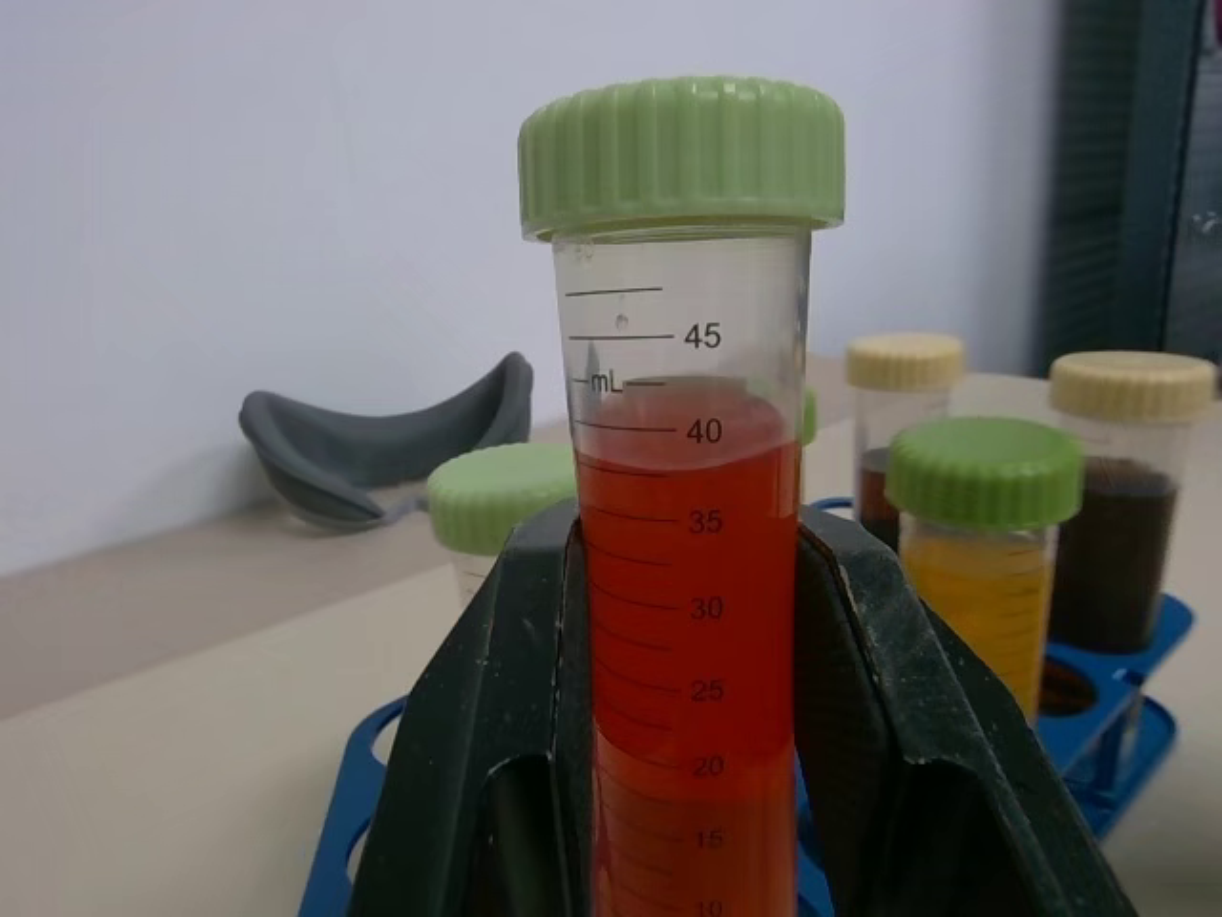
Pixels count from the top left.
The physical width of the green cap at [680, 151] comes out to 1.2 centimeters.
